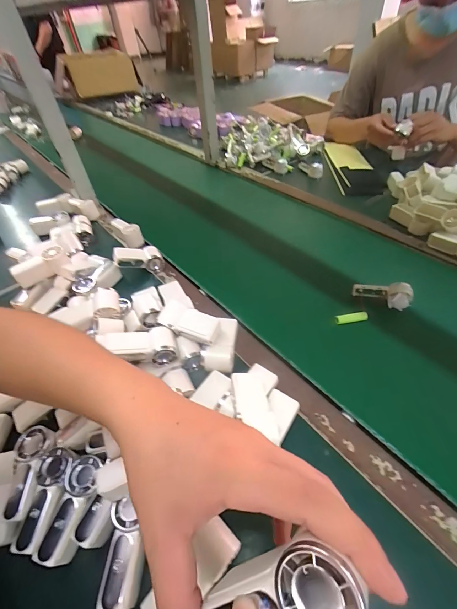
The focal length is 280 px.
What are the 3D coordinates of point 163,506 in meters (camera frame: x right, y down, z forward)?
(-0.039, 0.119, 0.168)

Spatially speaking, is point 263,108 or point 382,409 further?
point 263,108

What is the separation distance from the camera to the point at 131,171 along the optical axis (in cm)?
97.3

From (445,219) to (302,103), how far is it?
2.393 meters

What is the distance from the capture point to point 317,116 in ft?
7.335

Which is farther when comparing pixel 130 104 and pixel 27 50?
pixel 130 104

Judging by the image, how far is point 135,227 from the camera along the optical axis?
62.7cm

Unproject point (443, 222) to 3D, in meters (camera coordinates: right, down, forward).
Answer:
(0.426, -0.163, 0.560)

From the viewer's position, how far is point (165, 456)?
17.7 cm

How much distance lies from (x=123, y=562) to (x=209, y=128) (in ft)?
4.098

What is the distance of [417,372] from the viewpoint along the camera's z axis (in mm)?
534

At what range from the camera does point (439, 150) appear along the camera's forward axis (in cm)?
89.9

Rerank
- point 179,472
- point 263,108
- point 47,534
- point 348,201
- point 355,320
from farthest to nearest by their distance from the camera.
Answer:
point 263,108 > point 348,201 > point 355,320 > point 47,534 > point 179,472

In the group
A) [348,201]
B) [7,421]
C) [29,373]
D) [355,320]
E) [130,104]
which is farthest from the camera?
[130,104]

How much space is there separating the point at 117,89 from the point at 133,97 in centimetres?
32.7

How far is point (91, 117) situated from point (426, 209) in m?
1.475

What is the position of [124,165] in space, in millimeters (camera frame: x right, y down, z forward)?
(-371, -495, 1007)

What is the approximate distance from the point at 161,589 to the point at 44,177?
1131 mm

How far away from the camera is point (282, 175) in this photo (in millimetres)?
837

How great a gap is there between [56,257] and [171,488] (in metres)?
0.483

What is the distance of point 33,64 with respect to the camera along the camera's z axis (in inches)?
21.78

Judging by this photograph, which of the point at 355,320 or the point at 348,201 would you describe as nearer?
the point at 355,320

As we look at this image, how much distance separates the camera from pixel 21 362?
0.255 m
